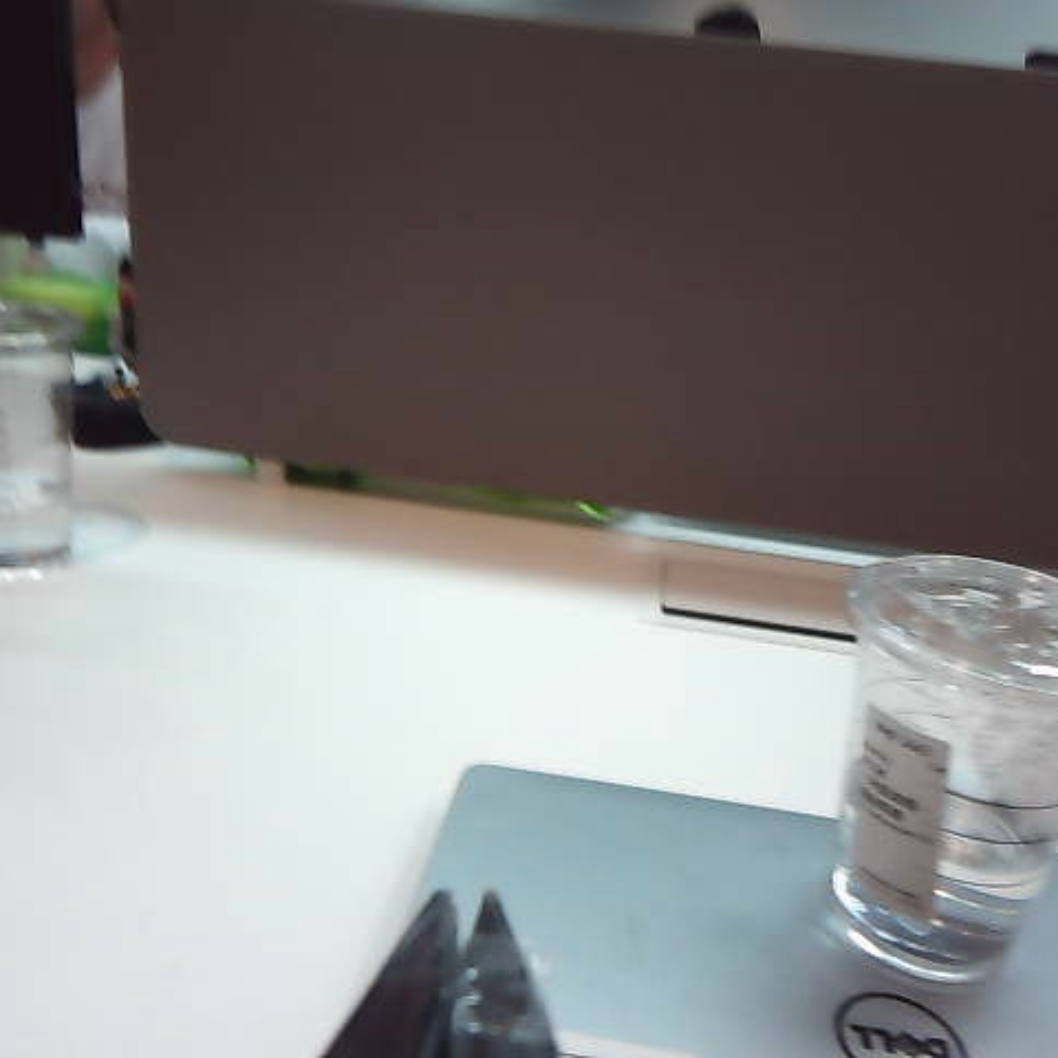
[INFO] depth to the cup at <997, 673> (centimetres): 29.9
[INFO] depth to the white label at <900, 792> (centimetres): 32.7
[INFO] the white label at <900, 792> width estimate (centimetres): 3.1
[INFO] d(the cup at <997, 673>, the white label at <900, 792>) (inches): 2.2
